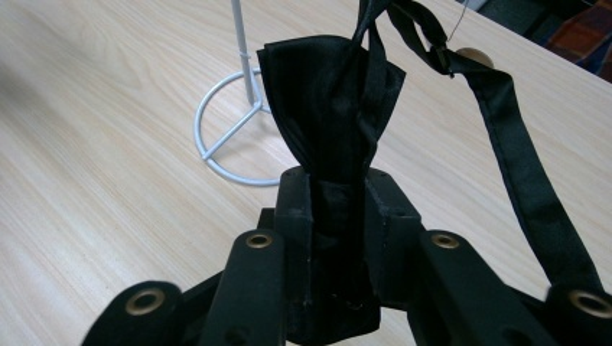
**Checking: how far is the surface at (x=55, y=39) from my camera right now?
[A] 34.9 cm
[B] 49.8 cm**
A

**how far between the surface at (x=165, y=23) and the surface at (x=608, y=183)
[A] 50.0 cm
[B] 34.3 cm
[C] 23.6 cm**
A

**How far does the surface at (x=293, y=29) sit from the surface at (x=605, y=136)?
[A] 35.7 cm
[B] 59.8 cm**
A

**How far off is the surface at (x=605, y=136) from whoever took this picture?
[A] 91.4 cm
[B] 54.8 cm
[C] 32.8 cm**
C

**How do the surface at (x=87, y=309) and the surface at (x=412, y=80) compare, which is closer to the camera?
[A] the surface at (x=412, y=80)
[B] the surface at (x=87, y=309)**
B

